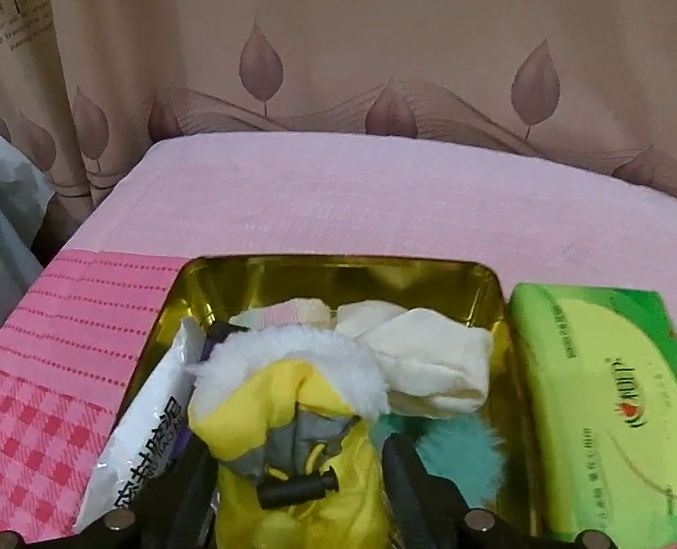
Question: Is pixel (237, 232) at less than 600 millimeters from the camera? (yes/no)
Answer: Yes

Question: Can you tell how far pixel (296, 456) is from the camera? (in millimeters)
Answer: 97 millimeters

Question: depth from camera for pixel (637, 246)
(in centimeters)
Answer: 29.1 centimeters

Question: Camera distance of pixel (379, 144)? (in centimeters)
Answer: 40.8 centimeters

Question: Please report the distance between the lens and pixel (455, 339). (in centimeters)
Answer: 14.4 centimeters

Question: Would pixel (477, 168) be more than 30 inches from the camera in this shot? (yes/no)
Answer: No

